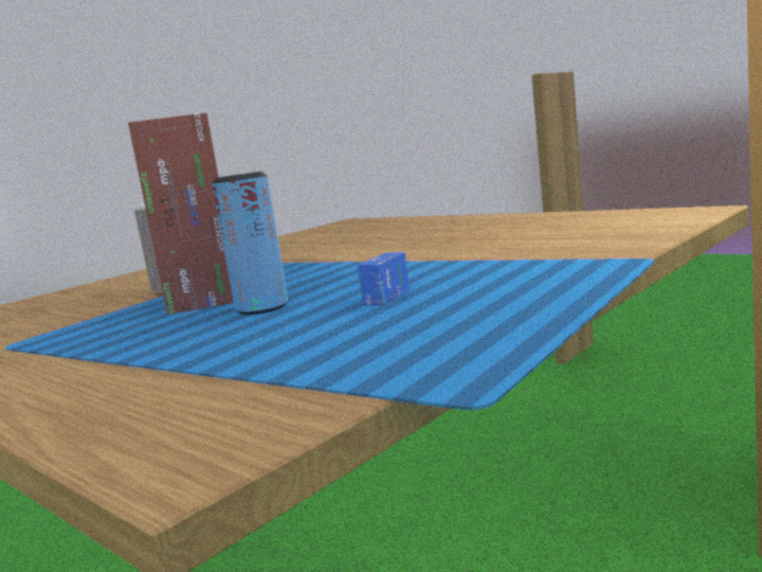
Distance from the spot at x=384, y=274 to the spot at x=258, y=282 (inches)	4.8 inches
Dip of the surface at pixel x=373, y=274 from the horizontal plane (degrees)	90 deg
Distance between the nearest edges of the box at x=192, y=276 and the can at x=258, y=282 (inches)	1.2 inches
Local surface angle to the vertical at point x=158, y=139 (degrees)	0 deg
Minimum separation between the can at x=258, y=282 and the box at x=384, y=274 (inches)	3.3 inches
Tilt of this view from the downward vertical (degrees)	78 deg
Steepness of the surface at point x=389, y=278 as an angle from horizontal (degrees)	90 deg
